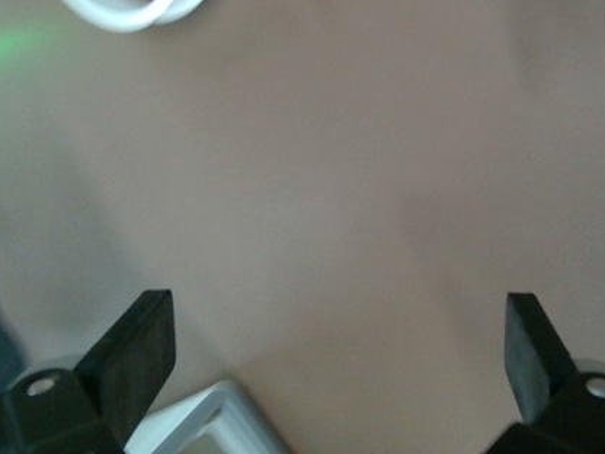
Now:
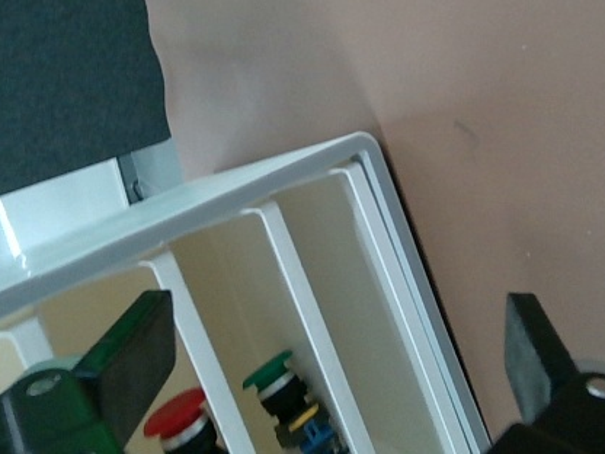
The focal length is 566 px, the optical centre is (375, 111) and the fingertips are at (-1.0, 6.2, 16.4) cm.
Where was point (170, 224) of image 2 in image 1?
out of view
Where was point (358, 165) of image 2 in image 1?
[224, 412]
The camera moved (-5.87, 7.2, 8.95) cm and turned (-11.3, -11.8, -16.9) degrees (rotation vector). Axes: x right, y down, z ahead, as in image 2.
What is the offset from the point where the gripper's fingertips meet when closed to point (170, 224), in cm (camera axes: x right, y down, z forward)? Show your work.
Same point in image 1: out of view, so can't triangulate
Depth by eye: about 29.3 cm
Right of the camera = (x - centre x) * depth / focal length = (170 - 375) * 29.3 / 566 = -10.6 cm
Down from the camera = (y - centre y) * depth / focal length = (224 - 111) * 29.3 / 566 = 5.8 cm
Offset = (right, down, depth) - fingertips = (-10.6, 5.8, 29.3) - (-1.0, 6.2, 16.4) = (-9.6, -0.4, 12.9) cm
If I closed now, would that point be between the fingertips? no
